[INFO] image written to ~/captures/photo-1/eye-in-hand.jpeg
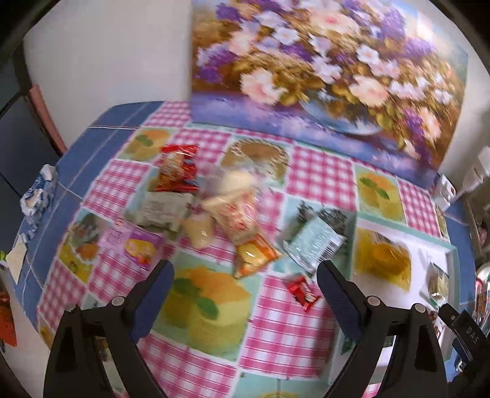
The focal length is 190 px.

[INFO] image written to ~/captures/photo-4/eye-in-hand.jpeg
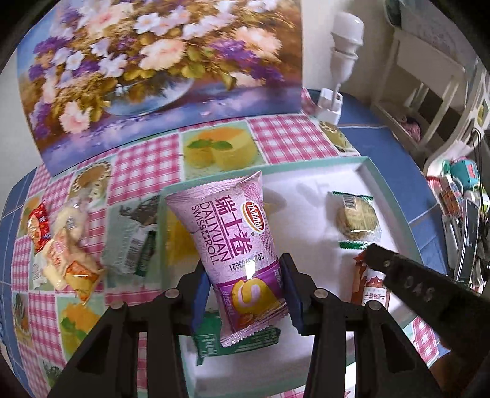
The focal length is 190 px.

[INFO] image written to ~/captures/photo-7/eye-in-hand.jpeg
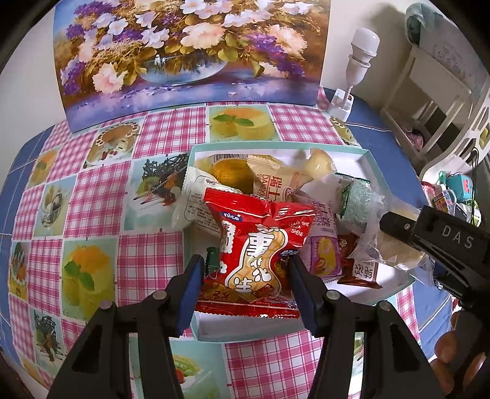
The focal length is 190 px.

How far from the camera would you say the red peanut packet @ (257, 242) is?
Approximately 9.8 cm
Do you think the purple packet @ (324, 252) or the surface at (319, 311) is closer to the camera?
The surface at (319, 311)
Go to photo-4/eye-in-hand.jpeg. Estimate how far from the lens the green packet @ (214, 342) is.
Approximately 12.9 cm
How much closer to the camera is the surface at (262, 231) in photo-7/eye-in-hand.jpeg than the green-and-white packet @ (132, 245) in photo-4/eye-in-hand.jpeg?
7.5 cm
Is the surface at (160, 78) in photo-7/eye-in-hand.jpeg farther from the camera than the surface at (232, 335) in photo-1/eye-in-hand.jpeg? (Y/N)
Y
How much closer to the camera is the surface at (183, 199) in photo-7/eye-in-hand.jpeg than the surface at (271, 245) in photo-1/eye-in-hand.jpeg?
3.1 cm
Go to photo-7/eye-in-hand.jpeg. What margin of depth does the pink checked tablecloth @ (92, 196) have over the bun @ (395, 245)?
Approximately 10.8 cm
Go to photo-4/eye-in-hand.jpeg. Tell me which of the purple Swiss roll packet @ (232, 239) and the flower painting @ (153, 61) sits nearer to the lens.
The purple Swiss roll packet
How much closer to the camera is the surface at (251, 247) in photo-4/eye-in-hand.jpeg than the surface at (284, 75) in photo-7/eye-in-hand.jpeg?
20.2 cm
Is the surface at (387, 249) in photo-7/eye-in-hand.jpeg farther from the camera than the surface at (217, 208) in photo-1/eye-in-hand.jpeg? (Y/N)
N
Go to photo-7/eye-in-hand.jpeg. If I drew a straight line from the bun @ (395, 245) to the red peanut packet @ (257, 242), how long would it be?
Approximately 12.2 cm
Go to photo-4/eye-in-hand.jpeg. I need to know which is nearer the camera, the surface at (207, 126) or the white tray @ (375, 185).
The white tray @ (375, 185)
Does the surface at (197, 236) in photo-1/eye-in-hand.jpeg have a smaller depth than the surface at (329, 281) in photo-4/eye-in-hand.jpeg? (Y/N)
N
